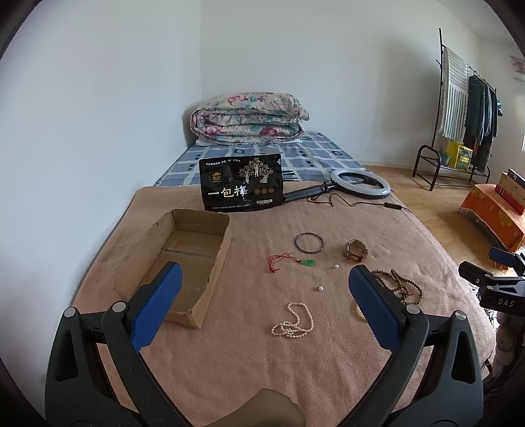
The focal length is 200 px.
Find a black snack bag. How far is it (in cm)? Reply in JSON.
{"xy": [241, 183], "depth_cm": 57.0}
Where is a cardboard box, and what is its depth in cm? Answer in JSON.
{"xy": [194, 239], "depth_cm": 46.6}
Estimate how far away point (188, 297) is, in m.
0.33
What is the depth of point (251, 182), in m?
0.58
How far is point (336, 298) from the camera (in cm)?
33.5
